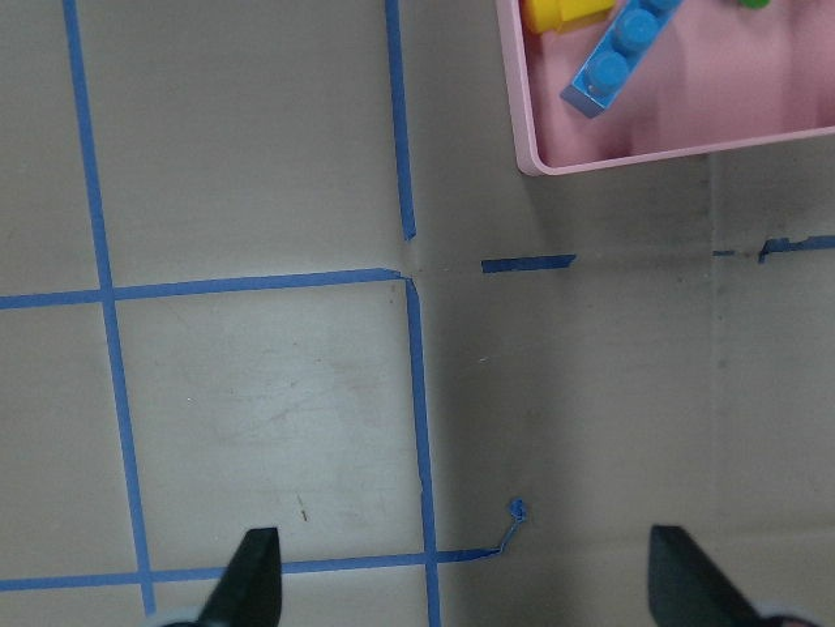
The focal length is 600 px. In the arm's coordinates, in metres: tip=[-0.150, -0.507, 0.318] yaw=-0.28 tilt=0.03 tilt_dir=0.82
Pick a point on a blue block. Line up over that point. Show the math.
Blue block: at (598, 81)
Spot straight below the gripper: (434, 353)
Error right in the picture ≈ 0.110 m
Error up in the picture ≈ 0.190 m
Picture right, in the arm's axes = (cos(yaw), sin(yaw)) = (cos(-0.28), sin(-0.28)) = (0.961, -0.276)
Picture up, in the arm's axes = (-sin(yaw), cos(yaw)) = (0.276, 0.961)
Move = error right * picture right + error up * picture up = 0.110 * (0.961, -0.276) + 0.190 * (0.276, 0.961) = (0.158, 0.152) m
Target = tip + move = (-0.150, -0.507) + (0.158, 0.152) = (0.008, -0.355) m
Length of the move = sqrt(0.158^2 + 0.152^2) = 0.219 m
Already lined up (within 0.02 m)? 0.219 >= 0.02, so no
